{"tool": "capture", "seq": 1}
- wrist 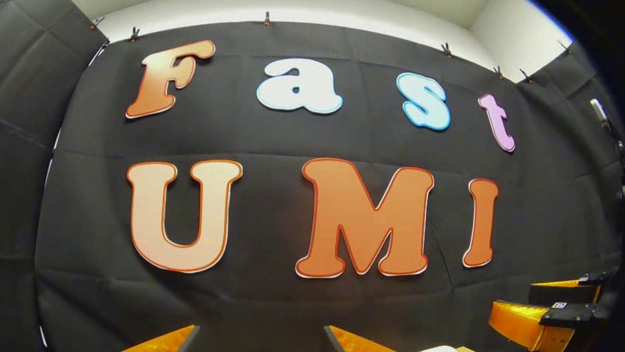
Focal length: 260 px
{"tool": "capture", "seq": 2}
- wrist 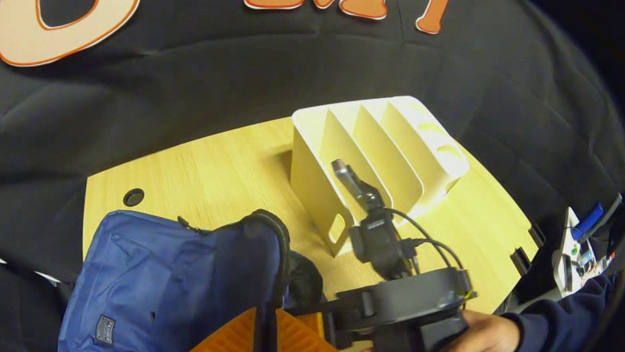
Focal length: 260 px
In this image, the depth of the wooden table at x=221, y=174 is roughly 0.566 meters.
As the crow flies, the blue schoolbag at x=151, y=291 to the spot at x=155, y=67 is 0.452 meters.
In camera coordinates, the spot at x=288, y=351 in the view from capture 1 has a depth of 0.550 meters.
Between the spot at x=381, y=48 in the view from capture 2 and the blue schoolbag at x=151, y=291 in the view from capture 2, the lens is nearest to the blue schoolbag at x=151, y=291 in the view from capture 2.
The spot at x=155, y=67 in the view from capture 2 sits 0.376 meters from the camera.
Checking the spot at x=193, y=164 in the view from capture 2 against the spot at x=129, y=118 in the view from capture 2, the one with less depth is the spot at x=129, y=118 in the view from capture 2.
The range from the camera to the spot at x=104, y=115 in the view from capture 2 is 0.391 meters.
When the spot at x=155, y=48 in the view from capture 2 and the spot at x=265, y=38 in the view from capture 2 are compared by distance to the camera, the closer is the spot at x=155, y=48 in the view from capture 2.
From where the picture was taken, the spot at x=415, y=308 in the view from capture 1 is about 0.627 meters away.
